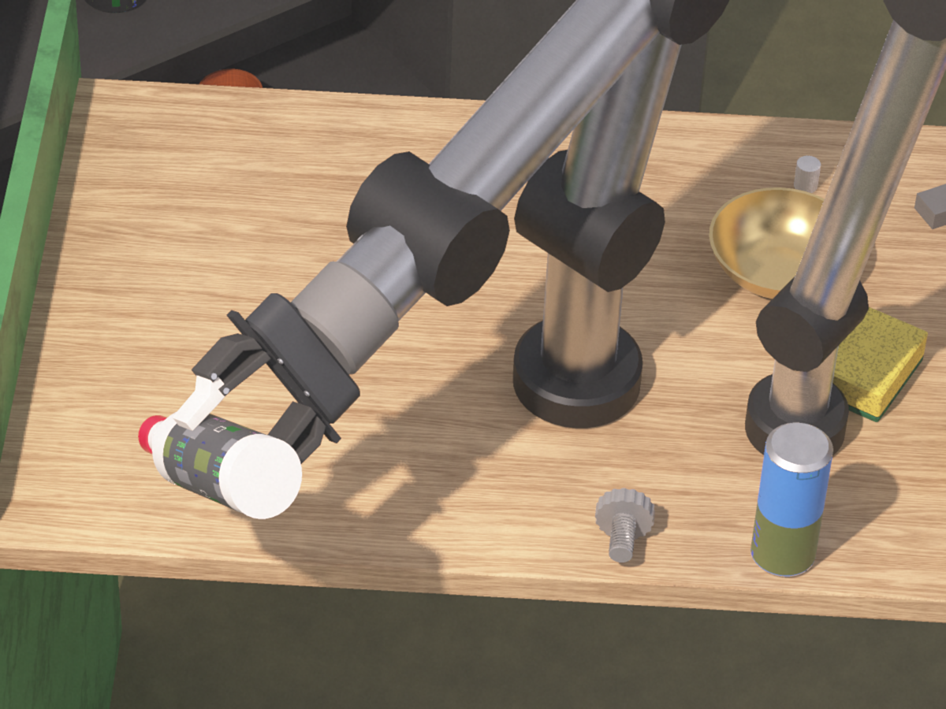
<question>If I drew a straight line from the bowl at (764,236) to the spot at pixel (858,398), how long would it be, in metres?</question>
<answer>0.22 m</answer>
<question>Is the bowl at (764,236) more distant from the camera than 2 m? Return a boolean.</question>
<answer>true</answer>
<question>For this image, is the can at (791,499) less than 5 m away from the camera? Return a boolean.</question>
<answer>true</answer>
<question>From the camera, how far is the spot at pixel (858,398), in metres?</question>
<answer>2.69 m</answer>
